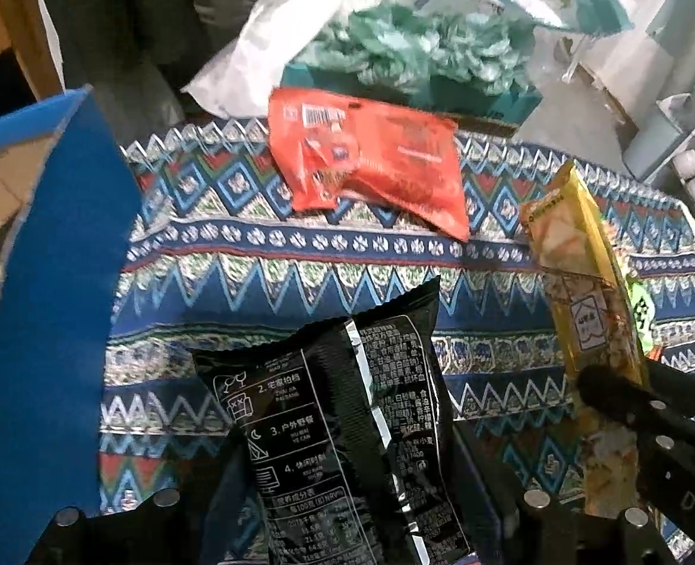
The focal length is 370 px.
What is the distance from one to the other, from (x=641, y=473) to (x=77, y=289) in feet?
0.844

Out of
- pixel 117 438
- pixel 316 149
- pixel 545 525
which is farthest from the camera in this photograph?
pixel 316 149

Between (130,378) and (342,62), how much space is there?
0.335 metres

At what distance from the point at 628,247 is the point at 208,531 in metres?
0.415

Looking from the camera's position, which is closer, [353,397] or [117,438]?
[353,397]

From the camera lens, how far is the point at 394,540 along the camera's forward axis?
3.45 inches

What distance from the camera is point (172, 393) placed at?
6.81 inches

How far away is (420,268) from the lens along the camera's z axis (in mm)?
251

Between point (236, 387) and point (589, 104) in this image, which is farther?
point (589, 104)

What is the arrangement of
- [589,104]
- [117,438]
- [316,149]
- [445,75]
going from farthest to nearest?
[589,104]
[445,75]
[316,149]
[117,438]

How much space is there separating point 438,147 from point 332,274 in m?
0.130

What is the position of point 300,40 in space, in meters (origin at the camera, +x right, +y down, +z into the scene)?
(-0.050, -0.267, 0.332)

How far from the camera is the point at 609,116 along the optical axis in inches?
45.51

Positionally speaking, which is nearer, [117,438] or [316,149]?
[117,438]

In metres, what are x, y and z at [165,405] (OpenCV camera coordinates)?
(-0.098, 0.063, 0.170)

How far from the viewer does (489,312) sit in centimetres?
24.7

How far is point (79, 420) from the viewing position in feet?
0.492

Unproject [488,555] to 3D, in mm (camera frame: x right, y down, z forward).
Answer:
(34, 62, 63)

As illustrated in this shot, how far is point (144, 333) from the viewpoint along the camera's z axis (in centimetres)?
19.1

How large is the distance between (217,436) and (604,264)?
20.7cm

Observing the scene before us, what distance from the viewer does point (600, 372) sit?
12.6 cm

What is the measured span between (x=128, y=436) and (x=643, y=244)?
1.611 ft

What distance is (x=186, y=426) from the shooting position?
0.550ft
